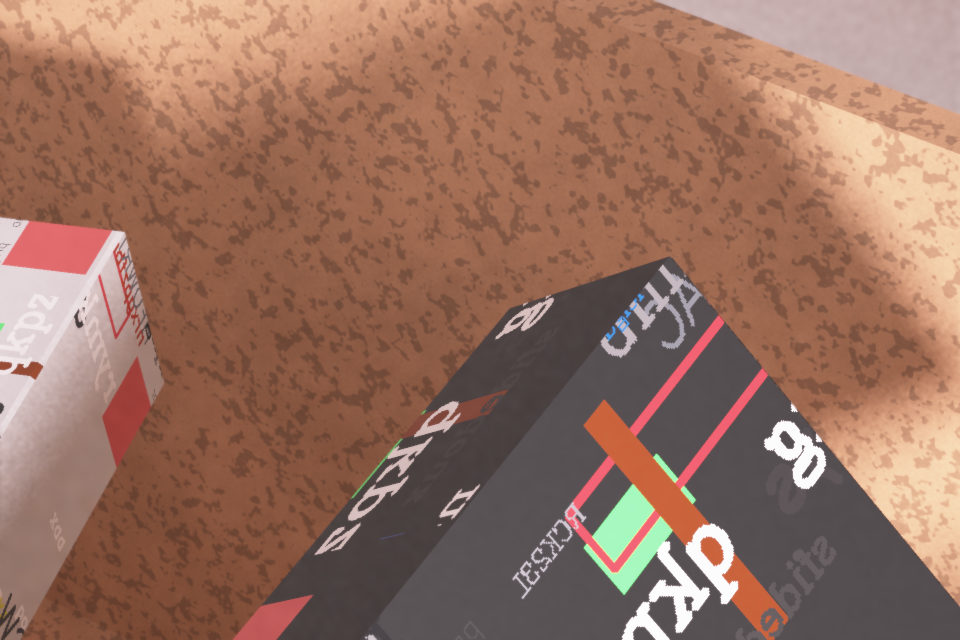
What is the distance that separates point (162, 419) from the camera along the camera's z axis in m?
0.715

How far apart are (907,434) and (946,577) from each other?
1.24 inches

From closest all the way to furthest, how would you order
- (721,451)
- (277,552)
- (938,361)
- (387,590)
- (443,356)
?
(387,590) → (721,451) → (938,361) → (443,356) → (277,552)

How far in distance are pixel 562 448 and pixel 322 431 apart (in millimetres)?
272

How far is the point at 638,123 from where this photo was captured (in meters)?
0.593

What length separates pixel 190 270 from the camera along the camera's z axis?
684mm

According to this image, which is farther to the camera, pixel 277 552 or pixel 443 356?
pixel 277 552

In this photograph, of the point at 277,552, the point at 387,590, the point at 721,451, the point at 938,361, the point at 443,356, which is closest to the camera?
the point at 387,590

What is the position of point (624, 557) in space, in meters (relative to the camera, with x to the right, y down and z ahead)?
(0.019, 0.031, 0.421)

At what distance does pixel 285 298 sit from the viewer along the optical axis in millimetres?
672

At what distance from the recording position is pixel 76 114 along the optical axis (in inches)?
26.76

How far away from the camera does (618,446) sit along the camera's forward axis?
42.4 centimetres

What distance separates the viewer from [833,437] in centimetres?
60.5

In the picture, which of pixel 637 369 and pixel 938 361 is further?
pixel 938 361

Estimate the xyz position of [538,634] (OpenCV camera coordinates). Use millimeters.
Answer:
(7, 40, 411)

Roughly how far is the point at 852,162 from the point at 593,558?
170 mm

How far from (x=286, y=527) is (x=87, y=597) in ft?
0.255

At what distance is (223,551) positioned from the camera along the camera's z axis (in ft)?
2.384

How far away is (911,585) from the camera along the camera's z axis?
1.469 feet

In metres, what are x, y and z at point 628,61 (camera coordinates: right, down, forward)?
(0.027, -0.047, 0.586)

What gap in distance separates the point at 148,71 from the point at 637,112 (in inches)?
4.71

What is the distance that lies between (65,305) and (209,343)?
140 millimetres
